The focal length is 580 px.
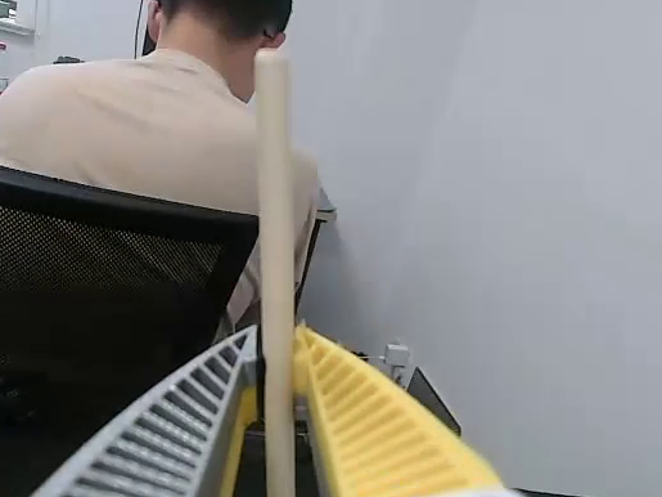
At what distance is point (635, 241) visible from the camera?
910 millimetres

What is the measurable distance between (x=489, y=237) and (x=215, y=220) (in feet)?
2.753

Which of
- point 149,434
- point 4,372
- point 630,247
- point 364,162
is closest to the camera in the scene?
point 149,434

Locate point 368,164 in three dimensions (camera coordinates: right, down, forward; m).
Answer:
(0.115, -0.259, 1.798)

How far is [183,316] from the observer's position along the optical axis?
2.149ft

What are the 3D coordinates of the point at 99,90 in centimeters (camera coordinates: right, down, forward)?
(-24.7, -16.8, 61.1)

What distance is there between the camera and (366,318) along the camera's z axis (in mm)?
1822

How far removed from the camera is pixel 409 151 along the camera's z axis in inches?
68.40

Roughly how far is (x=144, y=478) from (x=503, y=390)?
1157mm

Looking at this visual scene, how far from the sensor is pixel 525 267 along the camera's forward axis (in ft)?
3.765

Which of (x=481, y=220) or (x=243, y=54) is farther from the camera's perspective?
(x=481, y=220)

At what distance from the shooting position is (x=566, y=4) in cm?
115.8

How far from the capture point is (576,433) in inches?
38.27

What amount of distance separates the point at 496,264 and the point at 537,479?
0.412 metres

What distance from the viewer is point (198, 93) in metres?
0.648

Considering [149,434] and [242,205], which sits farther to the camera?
[242,205]

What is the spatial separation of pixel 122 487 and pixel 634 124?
103.5 cm

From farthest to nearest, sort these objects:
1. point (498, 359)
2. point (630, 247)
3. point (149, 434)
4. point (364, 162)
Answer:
1. point (364, 162)
2. point (498, 359)
3. point (630, 247)
4. point (149, 434)

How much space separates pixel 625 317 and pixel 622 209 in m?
0.170

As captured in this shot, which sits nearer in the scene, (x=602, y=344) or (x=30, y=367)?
(x=30, y=367)

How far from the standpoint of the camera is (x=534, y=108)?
1.203 m

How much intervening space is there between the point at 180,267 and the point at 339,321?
1337 millimetres

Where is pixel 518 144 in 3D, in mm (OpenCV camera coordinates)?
(390, -216, 1234)
